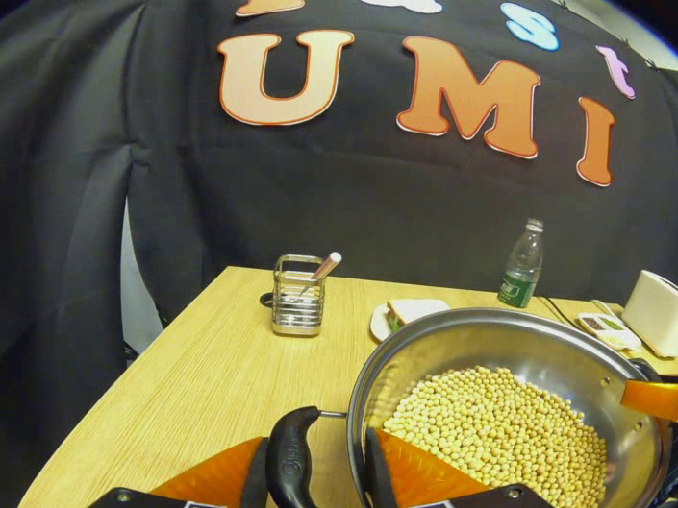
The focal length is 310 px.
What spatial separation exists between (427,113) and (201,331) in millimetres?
692

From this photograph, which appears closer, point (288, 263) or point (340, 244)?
point (288, 263)

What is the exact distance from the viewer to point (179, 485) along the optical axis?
0.074 meters

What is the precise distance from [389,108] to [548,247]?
1.873ft

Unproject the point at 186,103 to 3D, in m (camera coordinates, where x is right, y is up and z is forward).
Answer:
(-0.391, 0.473, 0.655)

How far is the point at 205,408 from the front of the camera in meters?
0.259

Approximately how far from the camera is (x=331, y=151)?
692 mm

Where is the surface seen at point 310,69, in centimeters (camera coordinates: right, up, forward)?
(-5.7, 50.8, 61.3)

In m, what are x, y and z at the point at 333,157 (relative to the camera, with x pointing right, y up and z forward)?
(-0.010, 0.262, 0.696)

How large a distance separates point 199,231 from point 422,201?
23.95 inches

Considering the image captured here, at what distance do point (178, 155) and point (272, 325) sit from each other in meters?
0.607

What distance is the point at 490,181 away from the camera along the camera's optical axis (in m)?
0.675

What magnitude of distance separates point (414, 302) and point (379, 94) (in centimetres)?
53.5

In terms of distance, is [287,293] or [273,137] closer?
[287,293]

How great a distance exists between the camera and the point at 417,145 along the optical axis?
0.667 metres

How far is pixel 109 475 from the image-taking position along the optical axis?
0.446ft

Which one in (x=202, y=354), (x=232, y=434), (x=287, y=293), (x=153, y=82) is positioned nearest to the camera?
(x=232, y=434)

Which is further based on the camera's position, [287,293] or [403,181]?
[403,181]

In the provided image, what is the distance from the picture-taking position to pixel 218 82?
629 millimetres

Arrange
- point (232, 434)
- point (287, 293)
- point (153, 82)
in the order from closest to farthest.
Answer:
point (232, 434)
point (287, 293)
point (153, 82)

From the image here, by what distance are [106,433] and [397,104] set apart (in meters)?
0.831

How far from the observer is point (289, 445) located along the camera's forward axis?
0.119m

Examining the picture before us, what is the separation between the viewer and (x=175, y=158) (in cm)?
70.8
